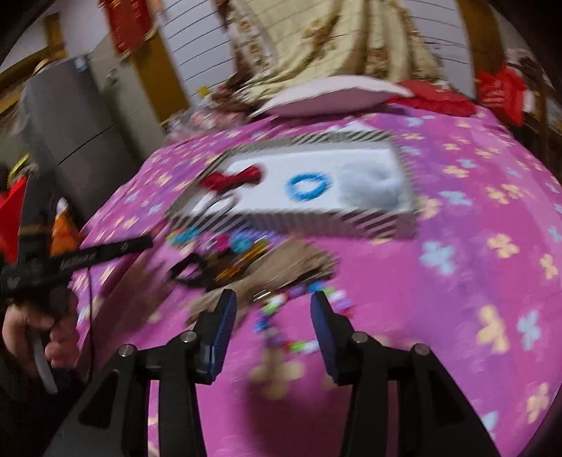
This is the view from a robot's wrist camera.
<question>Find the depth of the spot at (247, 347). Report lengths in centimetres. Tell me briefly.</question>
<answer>The spot at (247, 347) is at a depth of 15.6 cm.</answer>
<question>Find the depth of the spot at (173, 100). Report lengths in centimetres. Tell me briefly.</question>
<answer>The spot at (173, 100) is at a depth of 111.7 cm.</answer>
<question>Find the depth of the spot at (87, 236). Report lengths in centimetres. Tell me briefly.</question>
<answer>The spot at (87, 236) is at a depth of 48.3 cm.</answer>
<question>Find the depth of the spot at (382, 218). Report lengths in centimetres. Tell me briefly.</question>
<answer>The spot at (382, 218) is at a depth of 17.4 cm.</answer>
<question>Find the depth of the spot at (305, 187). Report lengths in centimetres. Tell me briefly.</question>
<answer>The spot at (305, 187) is at a depth of 29.1 cm.</answer>
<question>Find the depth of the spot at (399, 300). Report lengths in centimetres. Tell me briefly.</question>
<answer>The spot at (399, 300) is at a depth of 14.4 cm.</answer>
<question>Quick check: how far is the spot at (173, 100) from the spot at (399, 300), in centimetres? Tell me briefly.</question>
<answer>The distance from the spot at (173, 100) to the spot at (399, 300) is 158.1 cm.</answer>
